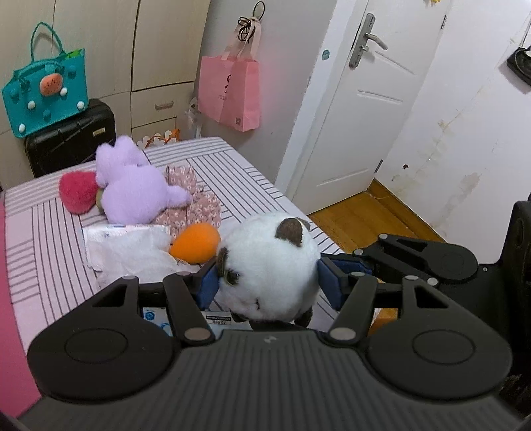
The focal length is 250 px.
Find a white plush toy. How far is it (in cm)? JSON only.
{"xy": [269, 269], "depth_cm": 12.8}
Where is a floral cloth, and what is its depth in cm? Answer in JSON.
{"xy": [196, 206], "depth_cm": 26.7}
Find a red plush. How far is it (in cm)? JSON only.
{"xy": [78, 194], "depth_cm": 22.7}
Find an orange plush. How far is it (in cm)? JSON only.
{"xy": [196, 244], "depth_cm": 22.1}
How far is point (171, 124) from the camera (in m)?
1.172
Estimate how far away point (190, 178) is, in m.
0.283
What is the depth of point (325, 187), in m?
1.265
